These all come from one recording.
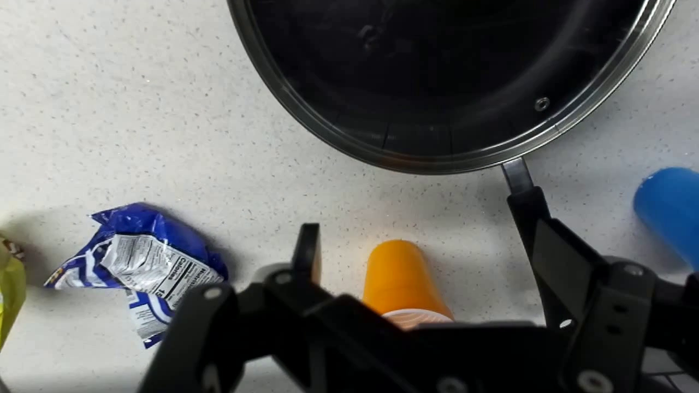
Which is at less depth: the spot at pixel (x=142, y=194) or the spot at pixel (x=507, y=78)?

The spot at pixel (x=507, y=78).

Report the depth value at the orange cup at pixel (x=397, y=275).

13 inches.

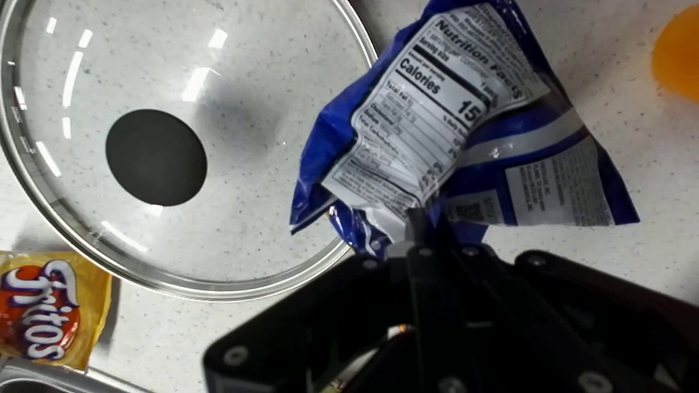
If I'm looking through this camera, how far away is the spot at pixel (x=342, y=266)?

5 inches.

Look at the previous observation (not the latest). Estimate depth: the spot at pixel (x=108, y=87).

13 inches.

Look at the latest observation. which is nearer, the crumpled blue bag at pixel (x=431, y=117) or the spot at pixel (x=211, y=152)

The crumpled blue bag at pixel (x=431, y=117).

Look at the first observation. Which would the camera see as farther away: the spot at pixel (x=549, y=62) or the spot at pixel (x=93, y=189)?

The spot at pixel (x=93, y=189).

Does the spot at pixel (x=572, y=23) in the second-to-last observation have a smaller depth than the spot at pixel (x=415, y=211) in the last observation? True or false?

False.

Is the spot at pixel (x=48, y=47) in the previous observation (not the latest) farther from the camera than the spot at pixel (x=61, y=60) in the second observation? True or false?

True.

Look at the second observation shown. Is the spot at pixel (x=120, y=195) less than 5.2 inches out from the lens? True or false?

False.

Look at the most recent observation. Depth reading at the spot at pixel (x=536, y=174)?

6 inches.

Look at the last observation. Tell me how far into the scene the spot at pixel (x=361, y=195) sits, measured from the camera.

6 inches.

